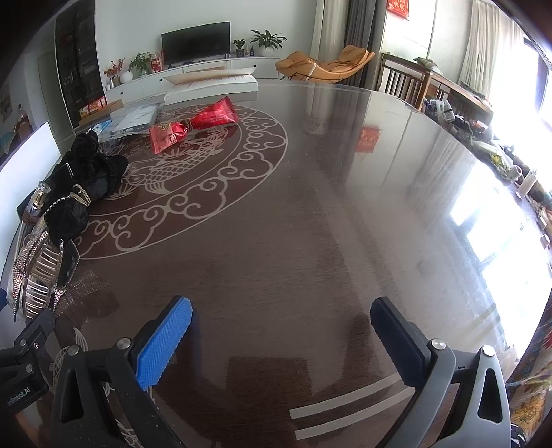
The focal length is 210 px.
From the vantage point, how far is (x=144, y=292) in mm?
117

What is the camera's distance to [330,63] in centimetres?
164.5

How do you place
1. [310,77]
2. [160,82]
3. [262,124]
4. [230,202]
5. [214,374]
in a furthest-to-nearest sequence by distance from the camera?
[160,82], [310,77], [262,124], [230,202], [214,374]

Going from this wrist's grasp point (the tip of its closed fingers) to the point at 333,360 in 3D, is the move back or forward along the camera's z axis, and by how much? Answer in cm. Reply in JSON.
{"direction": "back", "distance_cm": 2.9}

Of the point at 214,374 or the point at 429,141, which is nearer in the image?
the point at 214,374

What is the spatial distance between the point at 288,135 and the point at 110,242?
0.758ft

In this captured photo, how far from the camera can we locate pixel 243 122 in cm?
27.0

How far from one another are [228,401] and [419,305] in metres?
0.136

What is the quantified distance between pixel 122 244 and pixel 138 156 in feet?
0.484

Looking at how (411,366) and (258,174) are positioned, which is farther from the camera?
(258,174)

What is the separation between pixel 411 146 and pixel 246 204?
0.940ft

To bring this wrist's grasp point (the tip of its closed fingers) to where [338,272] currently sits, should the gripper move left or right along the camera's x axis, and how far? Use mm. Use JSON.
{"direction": "right", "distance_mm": 38}

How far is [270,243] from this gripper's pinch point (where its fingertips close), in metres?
0.037

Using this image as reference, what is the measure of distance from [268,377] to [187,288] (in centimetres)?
7.2

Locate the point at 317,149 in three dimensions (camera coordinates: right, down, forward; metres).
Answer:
(0.043, -0.102, 0.229)

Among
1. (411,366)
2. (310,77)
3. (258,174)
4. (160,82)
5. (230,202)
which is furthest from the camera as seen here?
(160,82)

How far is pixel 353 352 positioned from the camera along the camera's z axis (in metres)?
0.103

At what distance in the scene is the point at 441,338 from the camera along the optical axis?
0.340ft

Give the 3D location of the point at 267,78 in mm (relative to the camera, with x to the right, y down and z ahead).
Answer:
(-162, -2056, 2175)

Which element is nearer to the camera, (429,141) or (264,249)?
(264,249)

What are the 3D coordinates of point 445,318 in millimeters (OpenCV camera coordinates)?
(121, 59, 112)

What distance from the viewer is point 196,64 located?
71.61 inches

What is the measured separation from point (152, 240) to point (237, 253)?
0.070 metres

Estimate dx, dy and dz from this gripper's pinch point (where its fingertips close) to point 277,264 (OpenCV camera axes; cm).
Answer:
(-0.3, -1.9, 0.8)

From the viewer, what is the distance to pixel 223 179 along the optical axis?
187 millimetres

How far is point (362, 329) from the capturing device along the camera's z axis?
0.367 ft

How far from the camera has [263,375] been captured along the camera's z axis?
95 millimetres
